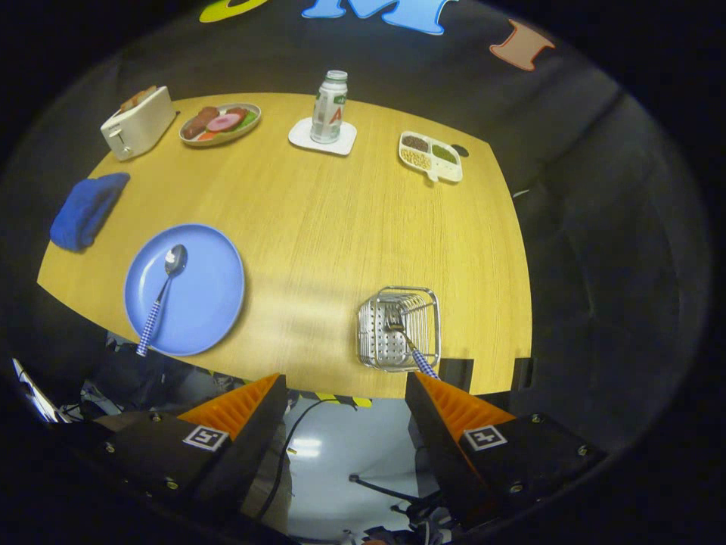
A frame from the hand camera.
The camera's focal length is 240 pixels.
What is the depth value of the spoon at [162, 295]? 26.4 centimeters.
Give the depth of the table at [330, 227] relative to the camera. 38.5 centimeters.
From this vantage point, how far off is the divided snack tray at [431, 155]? 49.7 centimeters.
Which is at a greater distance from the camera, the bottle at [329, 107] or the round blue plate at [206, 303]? The bottle.
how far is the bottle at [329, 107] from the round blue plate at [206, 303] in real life 44.1 centimeters.
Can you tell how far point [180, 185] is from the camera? 34.0 centimeters.
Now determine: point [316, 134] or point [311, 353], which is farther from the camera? Point [316, 134].
